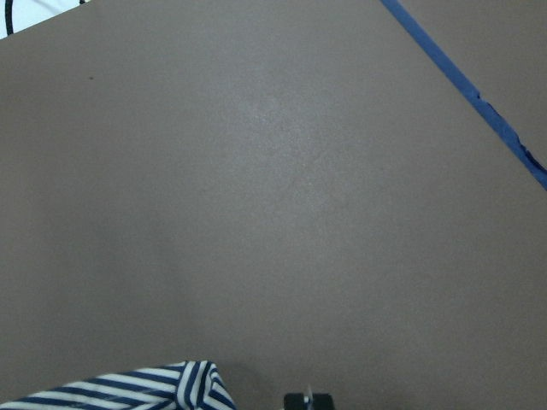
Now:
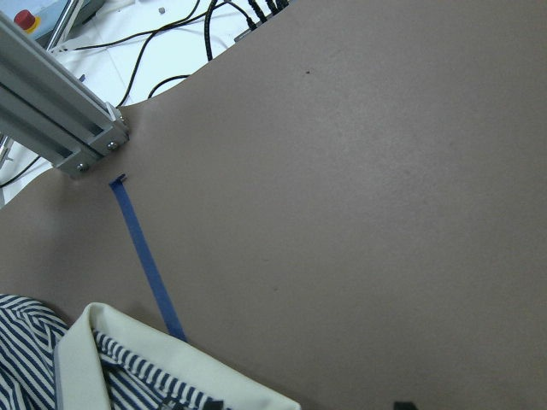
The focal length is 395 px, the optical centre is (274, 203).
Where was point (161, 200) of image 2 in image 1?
out of view
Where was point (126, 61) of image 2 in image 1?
out of view
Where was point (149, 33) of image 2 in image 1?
out of view
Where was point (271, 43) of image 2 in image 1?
[68, 36]
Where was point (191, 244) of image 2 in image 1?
out of view
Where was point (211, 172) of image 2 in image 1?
out of view
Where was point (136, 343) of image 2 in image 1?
out of view
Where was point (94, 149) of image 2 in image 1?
out of view
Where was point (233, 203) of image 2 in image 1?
out of view
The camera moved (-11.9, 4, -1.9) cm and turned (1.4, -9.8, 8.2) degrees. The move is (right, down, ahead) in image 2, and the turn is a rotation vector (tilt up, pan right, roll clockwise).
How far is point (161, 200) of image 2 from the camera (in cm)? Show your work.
Same point in image 1: out of view, so can't triangulate
Depth: about 32.1 cm
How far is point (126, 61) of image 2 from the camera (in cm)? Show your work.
Same point in image 1: out of view, so can't triangulate
Depth: about 57.3 cm
